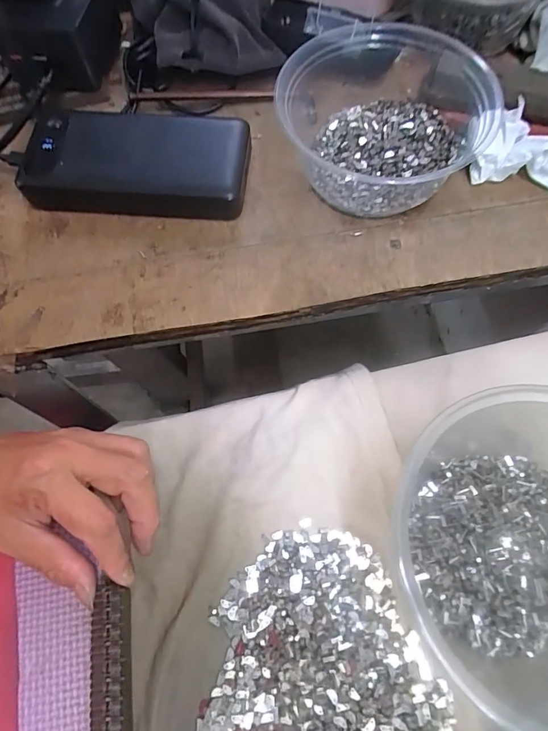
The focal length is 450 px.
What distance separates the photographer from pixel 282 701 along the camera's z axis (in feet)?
0.724

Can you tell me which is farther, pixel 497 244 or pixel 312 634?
pixel 497 244

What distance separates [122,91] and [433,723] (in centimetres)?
48.0

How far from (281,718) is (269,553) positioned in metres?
0.075

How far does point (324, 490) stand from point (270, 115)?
288 millimetres

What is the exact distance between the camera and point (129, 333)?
28.6 centimetres

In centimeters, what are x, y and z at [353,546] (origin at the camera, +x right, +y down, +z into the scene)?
(4.5, 10.2, 25.4)

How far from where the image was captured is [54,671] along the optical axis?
240 mm

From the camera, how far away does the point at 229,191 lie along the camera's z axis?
0.994ft

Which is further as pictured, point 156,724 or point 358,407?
point 358,407

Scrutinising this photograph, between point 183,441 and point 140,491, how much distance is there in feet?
0.174

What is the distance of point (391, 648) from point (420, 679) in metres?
0.019

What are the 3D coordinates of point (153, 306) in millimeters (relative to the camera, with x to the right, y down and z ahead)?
(-78, -39, 292)

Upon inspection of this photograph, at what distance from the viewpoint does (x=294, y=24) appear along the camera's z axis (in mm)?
363

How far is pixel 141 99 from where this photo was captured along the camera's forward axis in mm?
351

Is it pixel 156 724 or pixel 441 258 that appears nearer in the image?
pixel 156 724

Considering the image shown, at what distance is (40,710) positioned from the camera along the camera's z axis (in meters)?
0.233

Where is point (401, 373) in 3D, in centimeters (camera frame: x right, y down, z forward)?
(8.7, 0.6, 30.8)

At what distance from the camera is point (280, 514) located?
0.863 feet

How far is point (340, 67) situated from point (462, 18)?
9.3 centimetres

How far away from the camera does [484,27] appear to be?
331 millimetres
